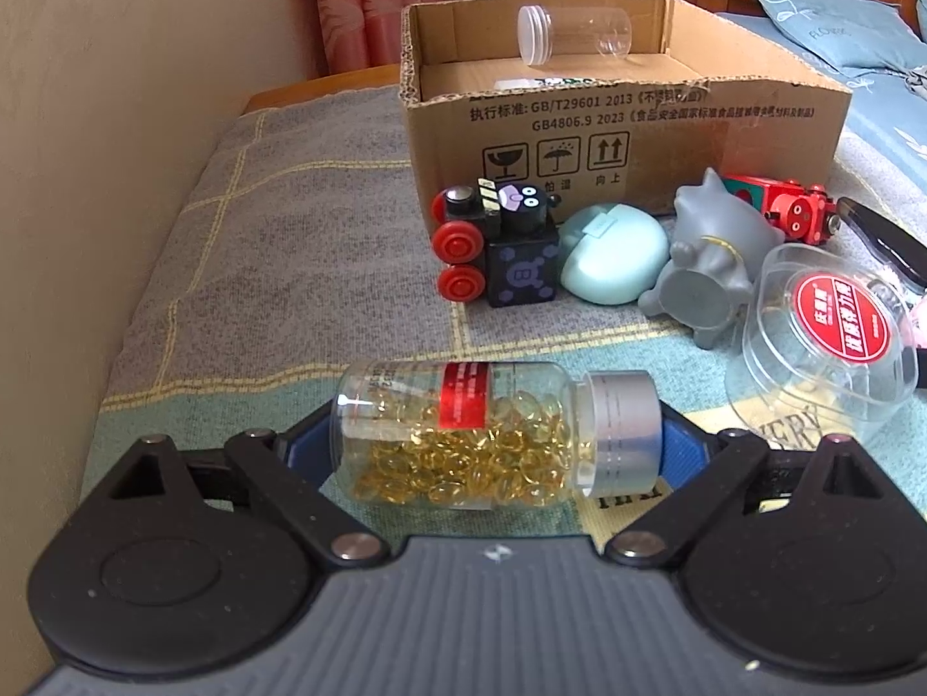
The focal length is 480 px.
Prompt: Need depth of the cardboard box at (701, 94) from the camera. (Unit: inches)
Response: around 7.7 inches

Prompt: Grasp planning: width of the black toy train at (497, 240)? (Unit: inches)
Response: around 2.0 inches

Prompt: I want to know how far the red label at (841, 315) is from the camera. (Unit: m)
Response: around 0.145 metres

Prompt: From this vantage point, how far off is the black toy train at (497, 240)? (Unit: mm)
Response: around 185 millimetres

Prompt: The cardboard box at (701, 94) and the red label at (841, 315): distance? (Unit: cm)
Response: around 11.8 centimetres

